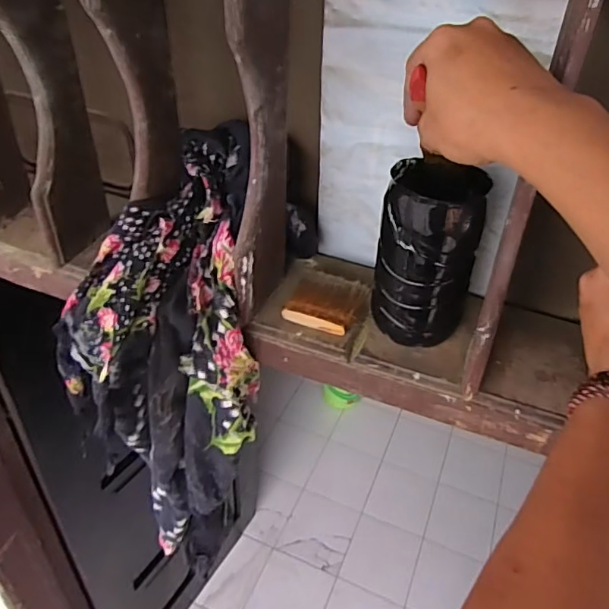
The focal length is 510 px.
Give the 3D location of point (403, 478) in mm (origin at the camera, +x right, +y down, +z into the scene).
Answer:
(488, 819, 2539)

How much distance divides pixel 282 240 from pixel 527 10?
289 mm

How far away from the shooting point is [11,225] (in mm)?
592

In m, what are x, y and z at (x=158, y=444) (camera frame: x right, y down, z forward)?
(-0.130, 0.124, 0.515)

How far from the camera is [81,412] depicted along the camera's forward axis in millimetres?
568

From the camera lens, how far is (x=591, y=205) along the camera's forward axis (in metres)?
0.20

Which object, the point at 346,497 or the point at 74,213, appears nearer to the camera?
the point at 74,213

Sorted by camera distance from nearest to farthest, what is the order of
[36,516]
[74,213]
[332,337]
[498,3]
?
[498,3], [332,337], [74,213], [36,516]

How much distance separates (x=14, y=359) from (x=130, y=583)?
40.27 inches

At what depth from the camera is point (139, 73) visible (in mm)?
417

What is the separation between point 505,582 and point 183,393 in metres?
0.33

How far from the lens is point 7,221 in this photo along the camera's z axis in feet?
1.93

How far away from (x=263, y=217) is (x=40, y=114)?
0.740ft

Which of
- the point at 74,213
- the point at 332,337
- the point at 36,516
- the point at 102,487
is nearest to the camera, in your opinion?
the point at 332,337

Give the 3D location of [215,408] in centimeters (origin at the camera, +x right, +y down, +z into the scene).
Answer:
(-7.9, 9.3, 50.8)

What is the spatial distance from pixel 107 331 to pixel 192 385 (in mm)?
86

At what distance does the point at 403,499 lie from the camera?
2.50 m

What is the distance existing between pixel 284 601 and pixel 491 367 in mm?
2122

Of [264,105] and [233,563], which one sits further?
[233,563]

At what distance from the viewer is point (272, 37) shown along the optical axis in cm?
36.6

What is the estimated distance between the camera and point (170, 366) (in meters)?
0.48

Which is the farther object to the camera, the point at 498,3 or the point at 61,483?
the point at 61,483

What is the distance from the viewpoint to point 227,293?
45.6cm
